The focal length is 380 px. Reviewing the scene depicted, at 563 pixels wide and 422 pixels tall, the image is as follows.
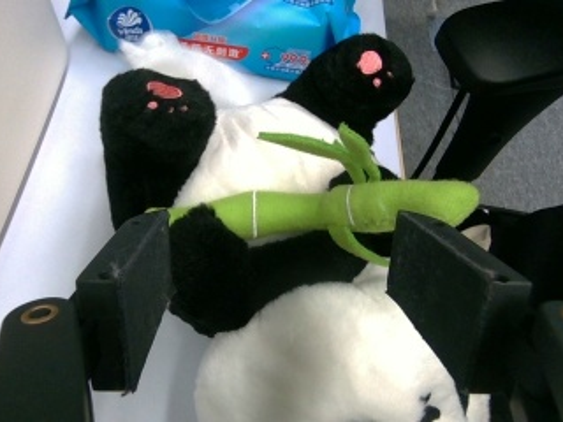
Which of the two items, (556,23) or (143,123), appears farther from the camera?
(556,23)

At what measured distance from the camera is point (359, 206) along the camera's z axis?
13.6cm

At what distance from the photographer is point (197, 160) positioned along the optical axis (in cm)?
15.9

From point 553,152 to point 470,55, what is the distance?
3.573 feet

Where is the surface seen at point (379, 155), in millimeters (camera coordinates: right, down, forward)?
(76, -43, 307)

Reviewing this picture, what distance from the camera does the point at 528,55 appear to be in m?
0.335

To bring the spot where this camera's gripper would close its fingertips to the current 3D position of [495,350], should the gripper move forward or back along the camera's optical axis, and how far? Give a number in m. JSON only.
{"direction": "back", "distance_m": 0.041}

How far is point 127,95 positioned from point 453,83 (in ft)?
4.469

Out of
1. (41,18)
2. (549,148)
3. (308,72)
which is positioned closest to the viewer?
(308,72)

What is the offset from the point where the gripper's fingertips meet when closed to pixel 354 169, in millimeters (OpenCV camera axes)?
(26, -22, 23)

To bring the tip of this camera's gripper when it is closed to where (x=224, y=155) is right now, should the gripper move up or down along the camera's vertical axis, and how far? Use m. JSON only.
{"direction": "up", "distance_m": 0.032}

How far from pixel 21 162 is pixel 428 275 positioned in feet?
0.857

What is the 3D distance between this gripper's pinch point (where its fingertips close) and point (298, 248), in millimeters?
42

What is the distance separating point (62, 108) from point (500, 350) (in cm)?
31.3

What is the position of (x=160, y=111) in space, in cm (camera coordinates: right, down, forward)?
(-4.5, -3.7, 13.8)

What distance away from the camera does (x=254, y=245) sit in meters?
0.154

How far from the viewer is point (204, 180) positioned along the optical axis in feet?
0.526

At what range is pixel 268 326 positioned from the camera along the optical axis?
0.488ft

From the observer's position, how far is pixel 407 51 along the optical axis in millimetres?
1326

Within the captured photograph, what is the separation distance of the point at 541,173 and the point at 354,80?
1221mm

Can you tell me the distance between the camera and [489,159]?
0.506 metres

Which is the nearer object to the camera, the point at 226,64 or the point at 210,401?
the point at 210,401

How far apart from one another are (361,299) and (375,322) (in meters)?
0.010

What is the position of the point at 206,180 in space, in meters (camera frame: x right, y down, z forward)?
(-0.032, -0.013, 0.161)

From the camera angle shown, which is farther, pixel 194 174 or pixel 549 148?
pixel 549 148

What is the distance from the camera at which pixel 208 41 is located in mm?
288

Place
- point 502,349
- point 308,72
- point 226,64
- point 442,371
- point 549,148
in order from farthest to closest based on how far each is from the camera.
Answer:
point 549,148 → point 226,64 → point 308,72 → point 442,371 → point 502,349
